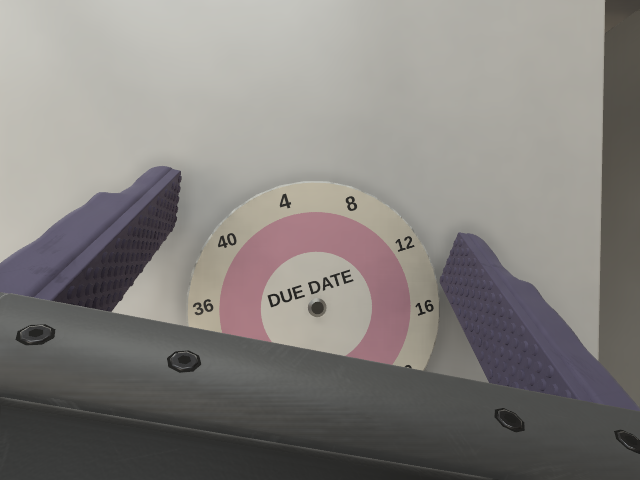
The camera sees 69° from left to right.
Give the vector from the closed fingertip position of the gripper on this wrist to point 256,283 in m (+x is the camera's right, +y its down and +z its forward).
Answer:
(-0.026, 0.023, 0.009)

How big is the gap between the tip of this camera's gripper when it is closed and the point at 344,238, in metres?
0.019

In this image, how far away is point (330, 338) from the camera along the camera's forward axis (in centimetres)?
19.7

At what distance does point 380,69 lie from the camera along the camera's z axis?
0.210m

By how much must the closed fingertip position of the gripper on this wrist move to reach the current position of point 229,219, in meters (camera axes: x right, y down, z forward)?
(-0.037, -0.004, 0.010)

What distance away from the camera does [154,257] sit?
0.194 metres

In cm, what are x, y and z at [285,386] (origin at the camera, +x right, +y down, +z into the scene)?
(-0.5, 2.1, 6.7)

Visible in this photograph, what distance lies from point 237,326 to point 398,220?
8.3 cm

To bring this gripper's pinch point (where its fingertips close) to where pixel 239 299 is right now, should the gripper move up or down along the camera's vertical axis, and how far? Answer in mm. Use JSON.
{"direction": "down", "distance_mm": 29}

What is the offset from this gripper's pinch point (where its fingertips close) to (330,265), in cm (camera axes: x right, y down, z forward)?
(0.6, 1.5, 1.3)

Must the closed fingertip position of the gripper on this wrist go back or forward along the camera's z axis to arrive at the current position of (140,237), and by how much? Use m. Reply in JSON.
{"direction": "back", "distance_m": 0.046}

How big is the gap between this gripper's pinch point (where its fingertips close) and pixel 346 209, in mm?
22

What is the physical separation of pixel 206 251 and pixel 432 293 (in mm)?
99

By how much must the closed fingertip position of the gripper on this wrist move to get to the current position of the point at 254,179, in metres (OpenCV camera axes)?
(-0.027, -0.022, 0.015)

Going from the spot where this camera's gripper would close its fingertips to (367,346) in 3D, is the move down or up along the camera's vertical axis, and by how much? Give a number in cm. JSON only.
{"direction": "down", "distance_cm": 5.0}

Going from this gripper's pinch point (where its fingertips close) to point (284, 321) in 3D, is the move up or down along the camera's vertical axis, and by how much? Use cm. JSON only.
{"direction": "down", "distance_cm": 3.9}

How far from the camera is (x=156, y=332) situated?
0.071 m

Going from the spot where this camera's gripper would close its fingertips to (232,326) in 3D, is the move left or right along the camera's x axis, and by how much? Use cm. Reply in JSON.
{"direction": "left", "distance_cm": 3.5}

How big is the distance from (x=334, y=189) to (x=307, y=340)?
6.6cm

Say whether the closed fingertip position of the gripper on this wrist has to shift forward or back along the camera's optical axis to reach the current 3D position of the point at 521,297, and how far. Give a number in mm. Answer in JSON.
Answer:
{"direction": "back", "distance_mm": 46}
